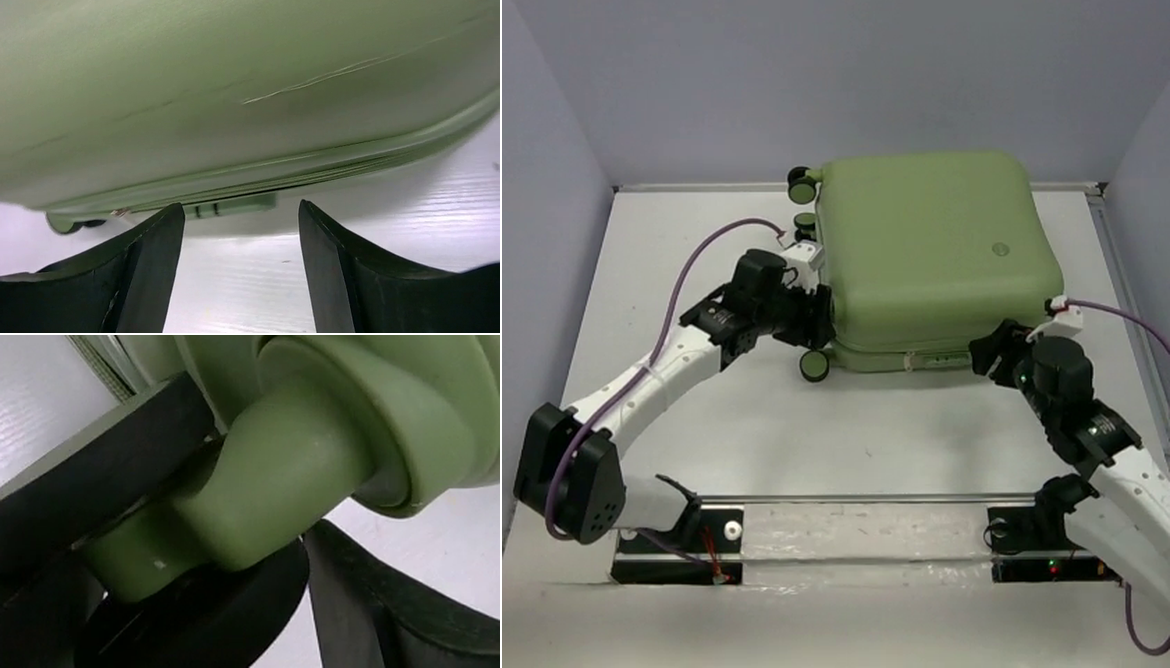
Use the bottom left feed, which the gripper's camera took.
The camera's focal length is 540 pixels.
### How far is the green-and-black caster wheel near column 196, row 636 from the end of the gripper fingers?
about 0.047 metres

